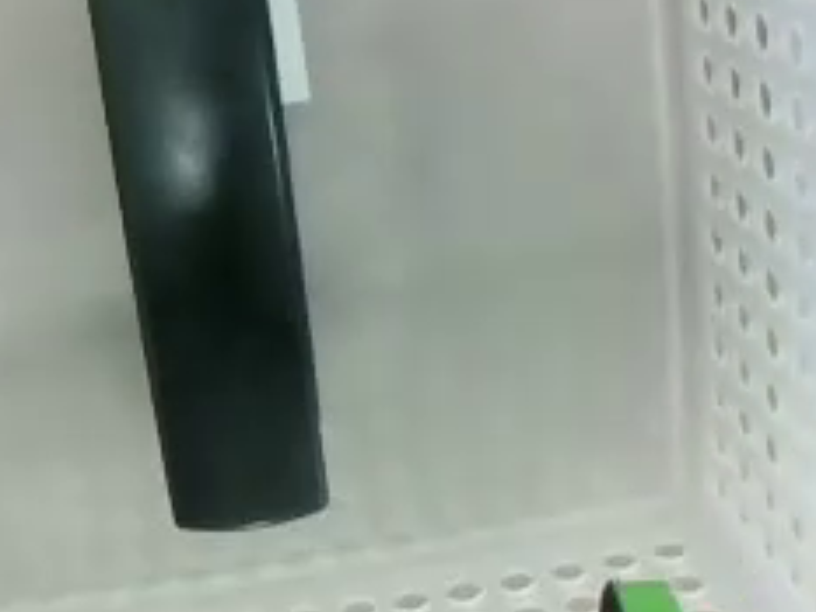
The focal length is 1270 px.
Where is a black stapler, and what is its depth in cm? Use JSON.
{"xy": [197, 190], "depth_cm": 20.8}
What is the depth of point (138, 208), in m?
0.208
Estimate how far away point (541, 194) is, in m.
0.254
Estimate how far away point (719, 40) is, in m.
0.225
